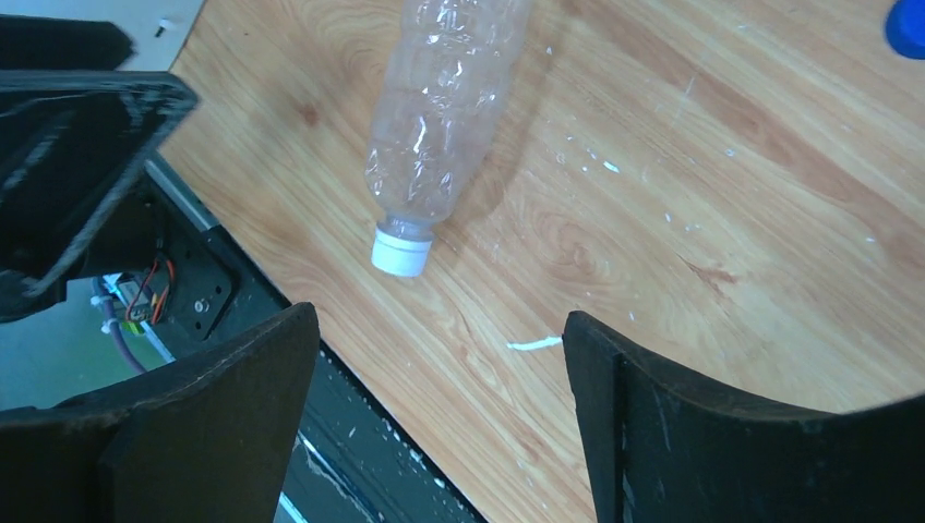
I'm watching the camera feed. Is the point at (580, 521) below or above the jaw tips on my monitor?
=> below
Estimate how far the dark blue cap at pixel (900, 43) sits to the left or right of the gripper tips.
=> 18.4 cm right
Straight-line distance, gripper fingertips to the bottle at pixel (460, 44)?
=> 14.3 cm
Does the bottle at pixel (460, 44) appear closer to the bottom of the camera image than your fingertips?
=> no
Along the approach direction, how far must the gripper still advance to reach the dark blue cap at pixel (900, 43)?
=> 10.7 cm
